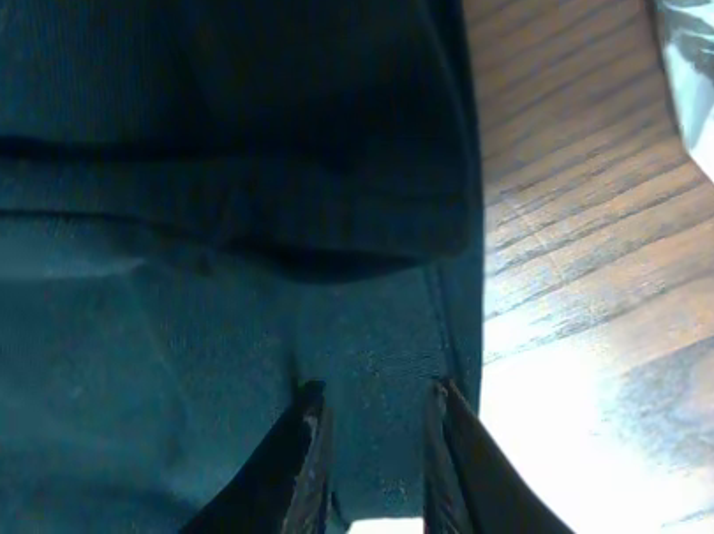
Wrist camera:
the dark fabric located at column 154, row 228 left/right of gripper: left
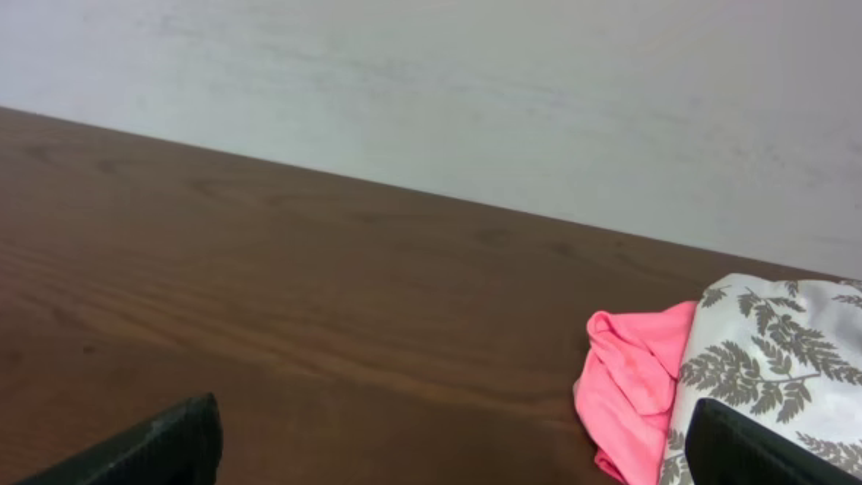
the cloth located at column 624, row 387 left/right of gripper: right
